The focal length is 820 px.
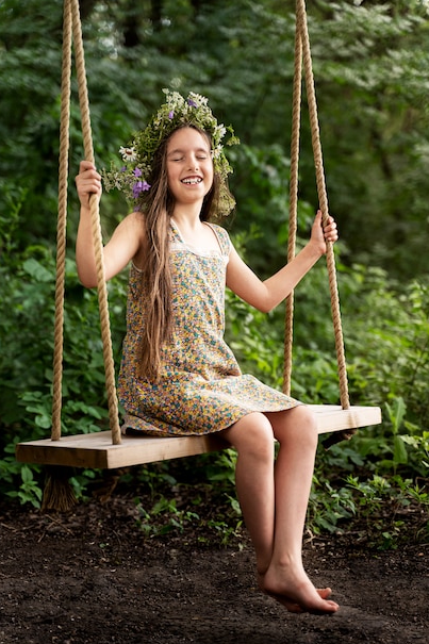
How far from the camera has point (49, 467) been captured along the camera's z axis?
257 centimetres

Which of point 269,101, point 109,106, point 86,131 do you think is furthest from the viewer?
point 269,101

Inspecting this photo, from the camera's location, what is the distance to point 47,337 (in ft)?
13.4

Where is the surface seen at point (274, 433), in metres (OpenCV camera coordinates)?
(0.19, 0.35, 2.60)

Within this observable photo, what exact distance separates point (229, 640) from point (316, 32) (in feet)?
15.9

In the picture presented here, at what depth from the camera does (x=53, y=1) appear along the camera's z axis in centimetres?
555

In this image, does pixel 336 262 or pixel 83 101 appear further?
pixel 336 262

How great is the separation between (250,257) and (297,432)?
6219mm

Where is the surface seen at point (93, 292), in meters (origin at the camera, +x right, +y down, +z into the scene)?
(-0.61, -0.15, 4.16)

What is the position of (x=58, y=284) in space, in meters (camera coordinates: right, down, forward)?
(-0.47, -0.11, 2.48)

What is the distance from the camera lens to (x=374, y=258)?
9265 millimetres

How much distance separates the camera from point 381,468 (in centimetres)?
418

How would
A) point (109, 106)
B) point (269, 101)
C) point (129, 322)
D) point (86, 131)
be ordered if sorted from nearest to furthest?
1. point (86, 131)
2. point (129, 322)
3. point (109, 106)
4. point (269, 101)

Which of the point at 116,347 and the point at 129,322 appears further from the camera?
the point at 116,347

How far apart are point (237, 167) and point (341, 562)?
15.1ft

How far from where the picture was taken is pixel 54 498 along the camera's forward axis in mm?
2591

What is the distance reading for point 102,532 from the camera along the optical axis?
3.62 m

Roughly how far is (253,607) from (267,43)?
213 inches

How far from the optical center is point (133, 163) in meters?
3.00

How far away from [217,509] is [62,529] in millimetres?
708

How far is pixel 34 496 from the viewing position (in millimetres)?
3851

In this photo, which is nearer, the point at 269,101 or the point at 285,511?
the point at 285,511

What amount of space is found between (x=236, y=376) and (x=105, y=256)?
61cm
